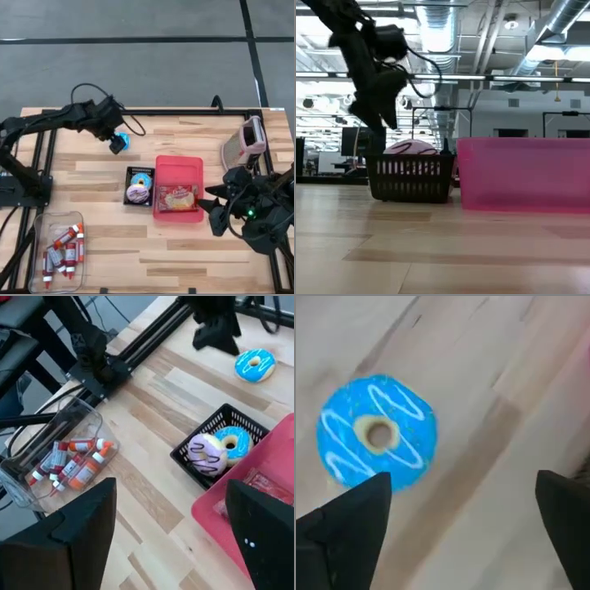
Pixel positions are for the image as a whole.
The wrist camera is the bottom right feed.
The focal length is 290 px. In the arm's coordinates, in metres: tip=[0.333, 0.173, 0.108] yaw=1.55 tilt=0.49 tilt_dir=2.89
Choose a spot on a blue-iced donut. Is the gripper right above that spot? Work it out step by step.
Blue-iced donut: at (375, 435)
Going straight down, the gripper lands at: (437, 477)
Offset right in the picture ~ -0.045 m
Offset up in the picture ~ 0.028 m
Picture right, in the arm's axes = (cos(yaw), sin(yaw)) = (cos(1.55), sin(1.55)) = (0.021, 1.000)
Picture up, in the arm's axes = (-sin(yaw), cos(yaw)) = (-1.000, 0.021)
Move = offset right * picture right + offset up * picture up = -0.045 * (0.021, 1.000) + 0.028 * (-1.000, 0.021) = (-0.029, -0.044) m
Goal = tip + move = (0.333, 0.173) + (-0.029, -0.044) = (0.304, 0.129) m
Length of the move = sqrt((-0.029)**2 + (-0.044)**2) = 0.053 m
Lined up (within 0.02 m)? 0.053 >= 0.02, so no
